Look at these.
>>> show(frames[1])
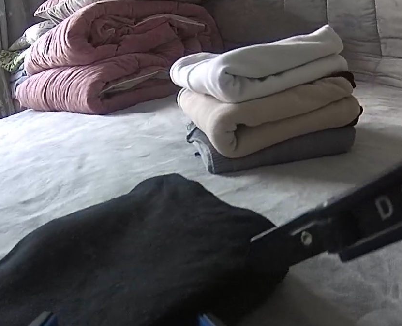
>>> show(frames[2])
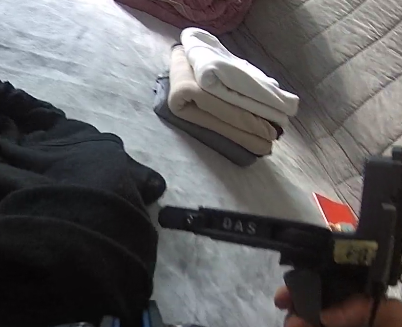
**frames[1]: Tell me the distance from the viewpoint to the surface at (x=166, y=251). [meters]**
0.190

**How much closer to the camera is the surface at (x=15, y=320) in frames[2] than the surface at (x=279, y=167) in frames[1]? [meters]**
0.239

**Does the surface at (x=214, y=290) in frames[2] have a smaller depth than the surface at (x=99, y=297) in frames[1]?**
Nope

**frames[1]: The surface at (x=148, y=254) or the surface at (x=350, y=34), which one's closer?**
surface at (x=148, y=254)

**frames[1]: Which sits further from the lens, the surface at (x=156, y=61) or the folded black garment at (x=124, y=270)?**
surface at (x=156, y=61)

